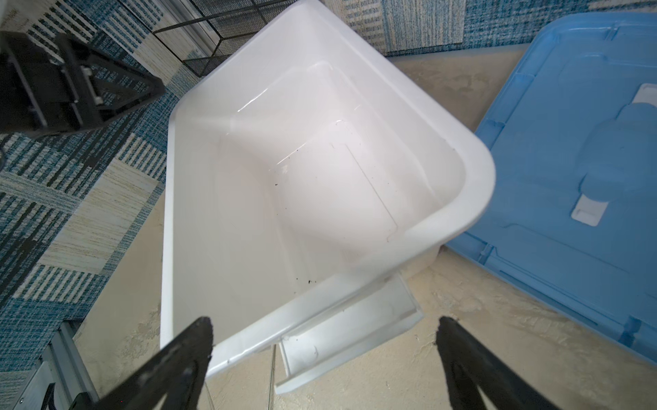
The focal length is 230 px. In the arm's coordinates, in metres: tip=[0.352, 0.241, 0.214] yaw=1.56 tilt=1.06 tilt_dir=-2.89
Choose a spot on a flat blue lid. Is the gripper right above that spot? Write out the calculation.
Flat blue lid: pixel (576, 159)
Going straight down, the gripper lands at: (399, 341)
Error right in the image ≈ 0.208 m
Error up in the image ≈ 0.153 m
Image right, in the arm's axes = (cos(yaw), sin(yaw)) = (cos(1.56), sin(1.56)) = (0.011, 1.000)
Image up, in the arm's axes = (-sin(yaw), cos(yaw)) = (-1.000, 0.011)
Move = error right × image right + error up × image up = 0.208 × (0.011, 1.000) + 0.153 × (-1.000, 0.011) = (-0.151, 0.210) m
Target = tip + move = (0.352, 0.241) + (-0.151, 0.210) = (0.201, 0.451) m
Distance to move = √((-0.151)² + 0.210²) = 0.259 m
Lined up (within 0.02 m)? 0.259 ≥ 0.02, so no
